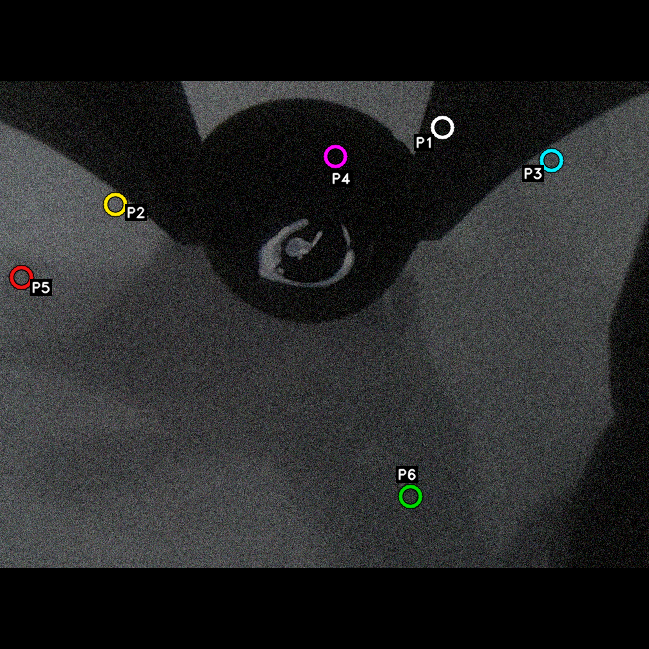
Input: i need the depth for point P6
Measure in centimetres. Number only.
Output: 14.3
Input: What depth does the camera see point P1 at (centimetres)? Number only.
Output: 9.8
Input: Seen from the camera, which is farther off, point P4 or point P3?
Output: point P3
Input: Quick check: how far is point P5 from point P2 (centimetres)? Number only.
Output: 2.7
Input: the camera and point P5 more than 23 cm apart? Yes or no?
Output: No
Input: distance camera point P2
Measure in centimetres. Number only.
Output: 14.9
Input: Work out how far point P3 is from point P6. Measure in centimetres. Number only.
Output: 9.9
